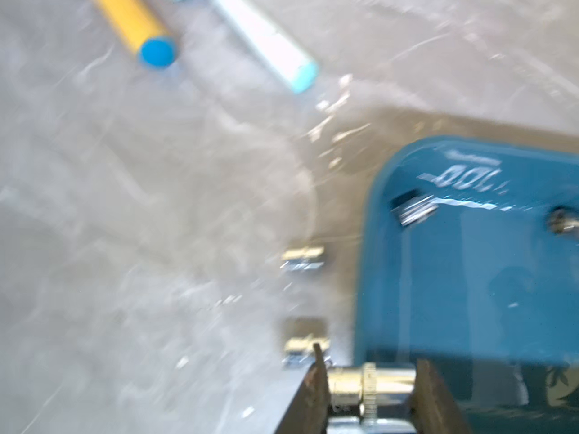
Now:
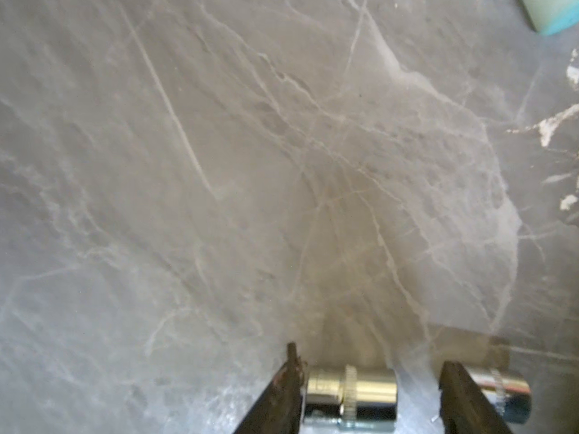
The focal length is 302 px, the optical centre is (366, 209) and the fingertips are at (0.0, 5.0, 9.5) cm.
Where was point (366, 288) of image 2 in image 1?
[238, 228]
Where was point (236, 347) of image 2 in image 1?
[171, 275]
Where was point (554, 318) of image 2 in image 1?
[342, 218]
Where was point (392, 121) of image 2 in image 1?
[234, 148]
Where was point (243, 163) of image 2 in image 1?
[162, 185]
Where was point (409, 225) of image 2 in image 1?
[253, 193]
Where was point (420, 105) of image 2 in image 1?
[247, 138]
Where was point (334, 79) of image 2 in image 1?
[202, 136]
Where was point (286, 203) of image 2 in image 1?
[187, 198]
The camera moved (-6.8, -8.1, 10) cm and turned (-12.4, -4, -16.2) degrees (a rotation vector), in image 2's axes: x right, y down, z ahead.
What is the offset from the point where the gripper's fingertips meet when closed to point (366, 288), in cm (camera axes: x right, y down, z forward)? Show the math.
Match in image 1: (238, 228)
Lens distortion: small
With the camera's turn undone = (238, 228) rotated by (12.4, 4, 16.2) degrees = (268, 130)
Parallax in y = 130 - 288 = -158 px
Pixels from centre = 130 - 209 = -79 px
Depth = (focal length * move down - pixels from centre * move ahead) / parallax = (302 * (-8.1) - (-79) * 10) / (-158) = (-2446.2 - (-790)) / (-158) = -1656.2 / (-158) = 10.5 cm
Right of the camera = (x - centre x) * depth / focal length = (366 - 366) * 10.5 / 302 = 0.0 cm
Down from the camera = (y - centre y) * depth / focal length = (288 - 209) * 10.5 / 302 = 2.7 cm
Offset = (right, down, depth) - fingertips = (0.0, 2.7, 10.5) - (0.0, 5.0, 9.5) = (0.0, -2.3, 1.0) cm
Between the fingers? no
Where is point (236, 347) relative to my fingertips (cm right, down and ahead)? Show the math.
Match in image 1: (171, 275)
Lens distortion: small
With the camera's turn undone = (171, 275) rotated by (12.4, 4, 16.2) degrees = (199, 157)
Parallax in y = 157 - 347 = -190 px
Pixels from centre = 157 - 209 = -52 px
Depth = (focal length * move down - pixels from centre * move ahead) / parallax = (302 * (-8.1) - (-52) * 10) / (-190) = (-2446.2 - (-520)) / (-190) = -1926.2 / (-190) = 10.1 cm
Right of the camera ≈ -4.4 cm
Down from the camera ≈ 4.4 cm
Offset = (right, down, depth) - fingertips = (-4.4, 4.4, 10.1) - (0.0, 5.0, 9.5) = (-4.4, -0.6, 0.6) cm
Between the fingers? maybe
